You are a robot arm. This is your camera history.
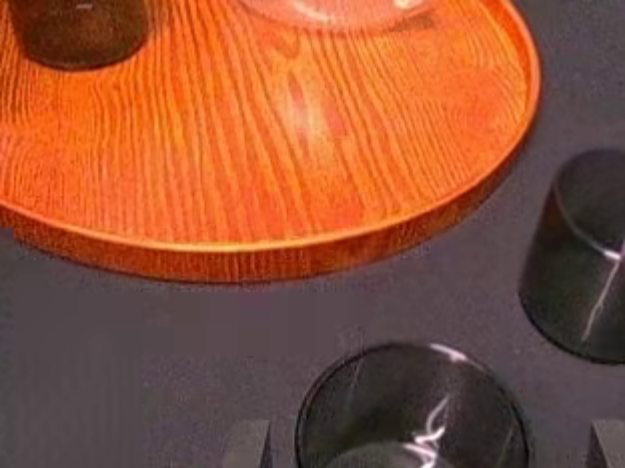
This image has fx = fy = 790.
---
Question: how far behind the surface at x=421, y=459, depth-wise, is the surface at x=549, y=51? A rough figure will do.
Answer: Approx. 19 centimeters

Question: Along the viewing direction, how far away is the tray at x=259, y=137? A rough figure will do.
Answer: Approx. 39 centimeters

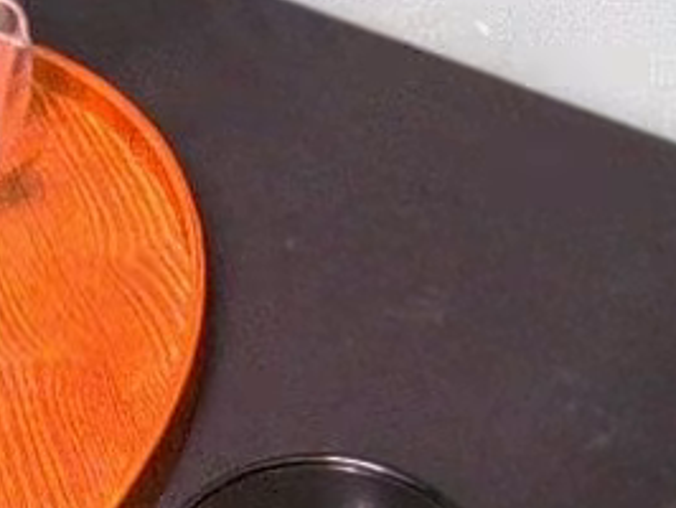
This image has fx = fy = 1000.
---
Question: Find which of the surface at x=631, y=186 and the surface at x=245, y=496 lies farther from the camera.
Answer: The surface at x=631, y=186

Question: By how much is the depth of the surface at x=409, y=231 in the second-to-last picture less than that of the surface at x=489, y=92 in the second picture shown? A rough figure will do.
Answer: 8 centimeters

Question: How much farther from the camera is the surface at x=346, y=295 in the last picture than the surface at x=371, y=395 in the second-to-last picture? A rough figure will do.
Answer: 6 centimeters

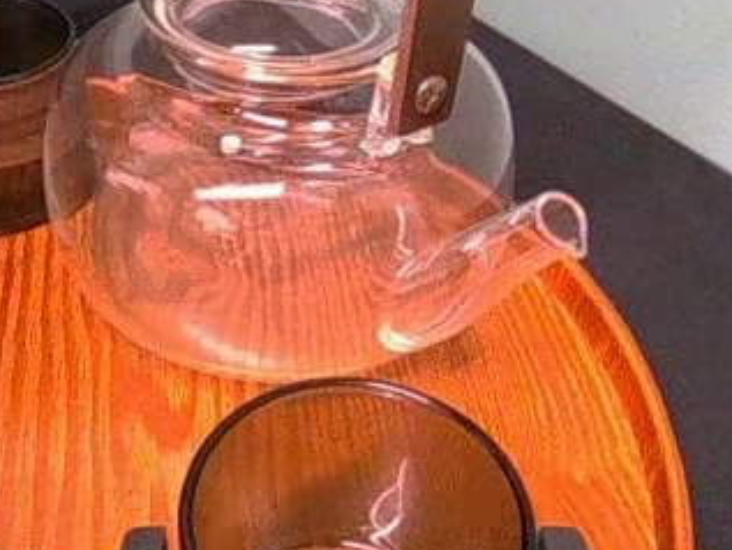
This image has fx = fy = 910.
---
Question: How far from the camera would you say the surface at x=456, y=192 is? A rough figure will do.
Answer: Approx. 24 centimeters

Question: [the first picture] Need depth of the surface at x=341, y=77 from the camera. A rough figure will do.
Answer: Approx. 42 centimeters

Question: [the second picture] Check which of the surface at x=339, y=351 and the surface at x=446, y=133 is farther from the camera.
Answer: The surface at x=446, y=133

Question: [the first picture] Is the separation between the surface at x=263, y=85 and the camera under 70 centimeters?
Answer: Yes

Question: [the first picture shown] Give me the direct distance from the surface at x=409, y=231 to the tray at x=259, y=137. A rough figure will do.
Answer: Approx. 10 centimeters

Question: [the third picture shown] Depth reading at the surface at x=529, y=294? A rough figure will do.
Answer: Approx. 31 centimeters

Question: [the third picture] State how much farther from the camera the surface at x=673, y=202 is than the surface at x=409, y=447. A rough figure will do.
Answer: Approx. 18 centimeters

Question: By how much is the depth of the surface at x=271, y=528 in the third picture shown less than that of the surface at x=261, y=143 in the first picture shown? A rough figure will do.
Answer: 18 centimeters

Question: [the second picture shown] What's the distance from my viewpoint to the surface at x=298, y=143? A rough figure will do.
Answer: Approx. 38 centimeters

